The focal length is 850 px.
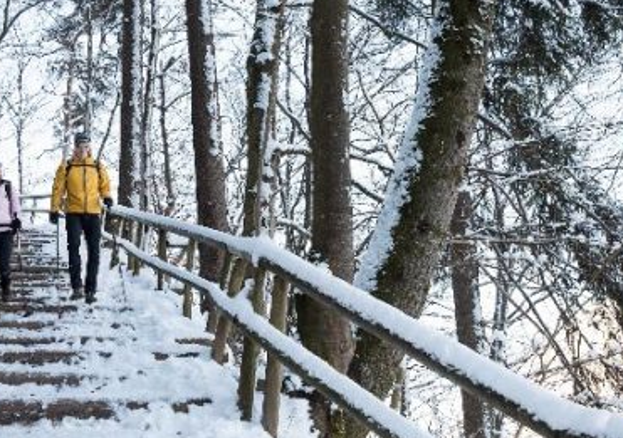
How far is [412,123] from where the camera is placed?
18.8 ft

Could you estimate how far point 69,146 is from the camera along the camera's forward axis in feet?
108

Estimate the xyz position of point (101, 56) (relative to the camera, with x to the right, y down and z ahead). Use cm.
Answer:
(-707, -548, 2835)

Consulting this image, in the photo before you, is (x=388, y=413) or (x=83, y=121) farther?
(x=83, y=121)

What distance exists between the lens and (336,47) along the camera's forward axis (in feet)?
21.5

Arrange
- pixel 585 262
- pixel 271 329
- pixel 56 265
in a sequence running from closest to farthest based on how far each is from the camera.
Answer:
pixel 271 329 < pixel 585 262 < pixel 56 265

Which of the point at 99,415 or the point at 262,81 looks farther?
the point at 262,81

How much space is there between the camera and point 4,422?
5.54 metres

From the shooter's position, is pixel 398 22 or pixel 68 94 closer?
pixel 398 22

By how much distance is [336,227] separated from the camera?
6378 millimetres

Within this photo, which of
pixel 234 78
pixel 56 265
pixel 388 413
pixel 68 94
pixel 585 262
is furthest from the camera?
pixel 68 94

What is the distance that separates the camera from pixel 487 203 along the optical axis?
1182 cm

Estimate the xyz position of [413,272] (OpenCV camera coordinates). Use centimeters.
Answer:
(66, 35, 560)

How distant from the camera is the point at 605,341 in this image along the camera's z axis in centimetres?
853

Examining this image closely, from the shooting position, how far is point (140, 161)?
16500 mm

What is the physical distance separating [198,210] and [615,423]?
8.67 m

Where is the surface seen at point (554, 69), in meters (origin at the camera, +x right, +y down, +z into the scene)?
(2.62, -1.61, 9.54)

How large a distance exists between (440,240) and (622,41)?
16.7ft

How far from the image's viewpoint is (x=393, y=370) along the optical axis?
578 centimetres

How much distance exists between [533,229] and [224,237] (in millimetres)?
3566

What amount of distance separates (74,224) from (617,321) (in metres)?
6.01

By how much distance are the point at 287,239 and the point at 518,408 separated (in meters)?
14.2

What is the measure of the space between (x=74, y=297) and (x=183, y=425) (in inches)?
200
